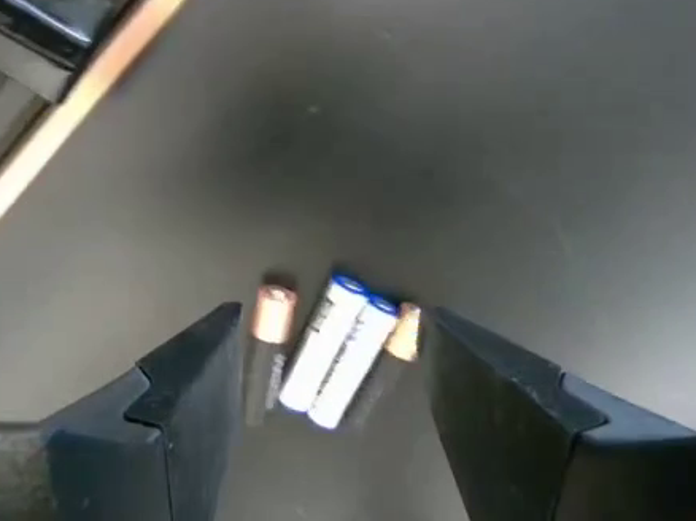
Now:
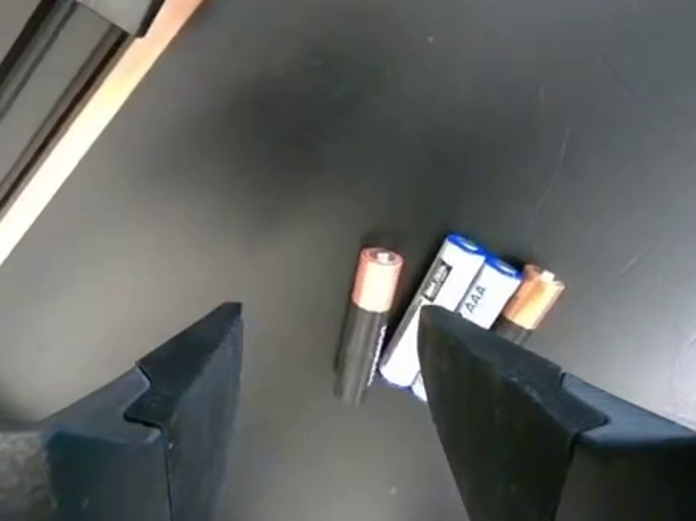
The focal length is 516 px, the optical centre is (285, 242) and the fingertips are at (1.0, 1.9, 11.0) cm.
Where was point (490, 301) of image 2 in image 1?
[371, 335]
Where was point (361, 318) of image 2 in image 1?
[260, 348]
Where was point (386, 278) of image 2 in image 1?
[282, 313]
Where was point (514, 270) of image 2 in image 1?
[392, 307]
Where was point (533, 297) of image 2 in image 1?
[408, 330]
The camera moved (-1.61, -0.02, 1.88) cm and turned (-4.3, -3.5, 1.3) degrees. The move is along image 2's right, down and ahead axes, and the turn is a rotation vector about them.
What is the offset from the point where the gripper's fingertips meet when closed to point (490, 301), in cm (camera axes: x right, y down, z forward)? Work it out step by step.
Match in image 1: (371, 335)
Lens distortion: small
Without the rotation = (371, 335) rotated by (4.3, 3.5, -1.3) degrees = (404, 294)
Disparity in x = 404 − 490 = -86 px
Pixels from centre = 404 − 285 = 119 px
Depth = (focal length × move right − pixels from centre × move ahead) / disparity = (516 × (-1.61) − 119 × 1.88) / (-86) = (-830.76 − 223.72) / (-86) = -1054.48 / (-86) = 12.3 cm
Right of the camera = (x − centre x) × depth / focal length = (490 − 285) × 12.3 / 516 = 4.9 cm
Down from the camera = (y − centre y) × depth / focal length = (301 − 242) × 12.3 / 516 = 1.4 cm
Offset = (right, down, depth) − fingertips = (4.9, 1.4, 12.3) − (1.0, 1.9, 11.0) = (3.9, -0.5, 1.3) cm
Is that point where the fingertips would close? maybe
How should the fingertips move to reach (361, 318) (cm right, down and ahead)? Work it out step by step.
Match in image 1: (260, 348)
Lens distortion: small
Without the rotation = (260, 348) rotated by (4.3, 3.5, -1.3) degrees = (294, 308)
Disparity in x = 294 − 361 = -67 px
Pixels from centre = 294 − 285 = 9 px
Depth = (focal length × move right − pixels from centre × move ahead) / disparity = (516 × (-1.61) − 9 × 1.88) / (-67) = (-830.76 − 16.92) / (-67) = -847.68 / (-67) = 12.7 cm
Right of the camera = (x − centre x) × depth / focal length = (361 − 285) × 12.7 / 516 = 1.9 cm
Down from the camera = (y − centre y) × depth / focal length = (318 − 242) × 12.7 / 516 = 1.9 cm
Offset = (right, down, depth) − fingertips = (1.9, 1.9, 12.7) − (1.0, 1.9, 11.0) = (0.9, 0.0, 1.7) cm
Is that point where the fingertips would close? no
